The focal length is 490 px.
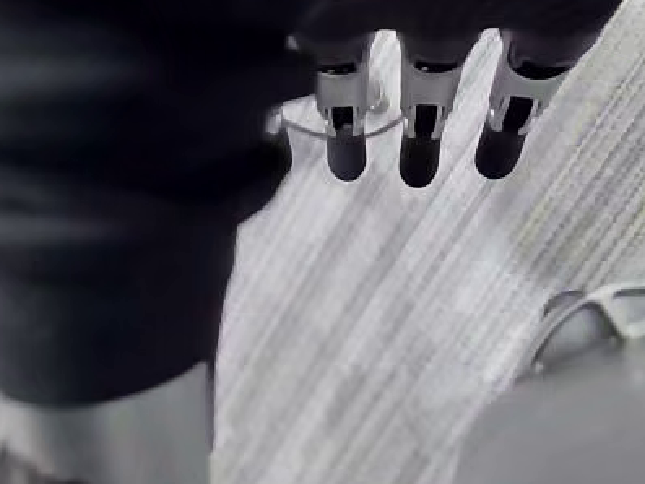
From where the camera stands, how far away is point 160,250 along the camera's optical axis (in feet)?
0.20

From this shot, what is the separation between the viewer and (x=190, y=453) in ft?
0.25

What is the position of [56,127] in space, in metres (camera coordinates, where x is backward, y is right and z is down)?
(-0.050, -0.027, -0.011)

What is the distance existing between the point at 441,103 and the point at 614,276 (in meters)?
0.45

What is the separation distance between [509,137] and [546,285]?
41.8 centimetres

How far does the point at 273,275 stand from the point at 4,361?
0.59 m

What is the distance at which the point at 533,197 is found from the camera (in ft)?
1.76

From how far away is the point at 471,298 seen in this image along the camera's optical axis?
0.57 meters

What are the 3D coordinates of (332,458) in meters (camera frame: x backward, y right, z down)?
(-0.628, 0.013, 0.281)

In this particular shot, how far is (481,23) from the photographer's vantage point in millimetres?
91

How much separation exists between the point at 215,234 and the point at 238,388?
0.65m

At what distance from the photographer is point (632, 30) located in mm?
501

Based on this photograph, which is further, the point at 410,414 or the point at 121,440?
the point at 410,414

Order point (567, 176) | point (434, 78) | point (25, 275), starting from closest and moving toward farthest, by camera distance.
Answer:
1. point (25, 275)
2. point (434, 78)
3. point (567, 176)

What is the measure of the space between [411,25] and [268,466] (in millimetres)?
662

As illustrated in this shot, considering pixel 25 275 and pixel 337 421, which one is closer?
pixel 25 275

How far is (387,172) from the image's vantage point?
1.956ft

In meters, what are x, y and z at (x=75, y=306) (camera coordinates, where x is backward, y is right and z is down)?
(-0.060, -0.030, 0.008)

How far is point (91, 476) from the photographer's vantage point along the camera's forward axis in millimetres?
71

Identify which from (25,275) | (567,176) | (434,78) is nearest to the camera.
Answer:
(25,275)

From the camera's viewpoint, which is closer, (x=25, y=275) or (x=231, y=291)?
(x=25, y=275)

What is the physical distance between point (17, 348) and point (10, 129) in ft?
0.09

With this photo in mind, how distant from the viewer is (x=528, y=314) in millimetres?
543
